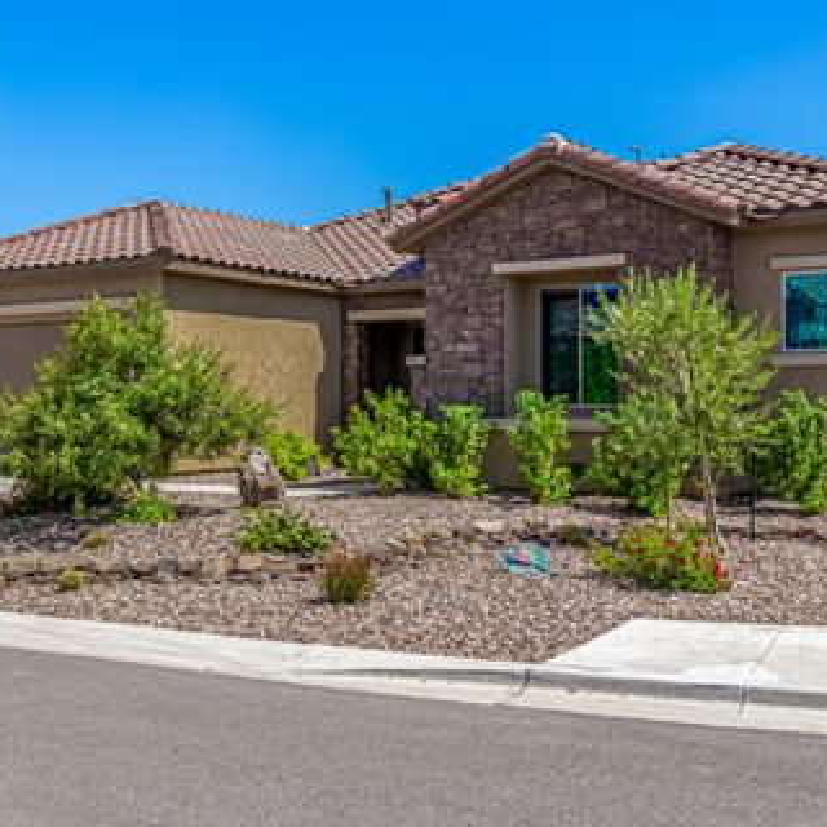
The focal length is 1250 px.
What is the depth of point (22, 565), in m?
12.09
